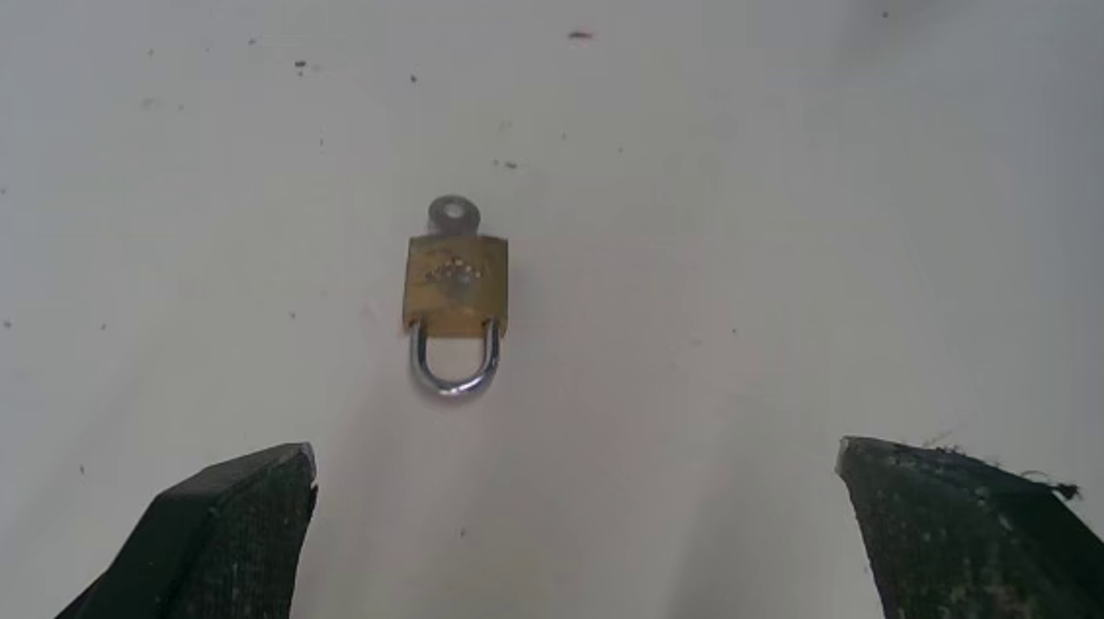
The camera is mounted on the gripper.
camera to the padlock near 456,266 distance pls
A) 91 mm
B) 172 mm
B)
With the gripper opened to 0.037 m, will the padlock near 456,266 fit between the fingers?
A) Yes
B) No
A)
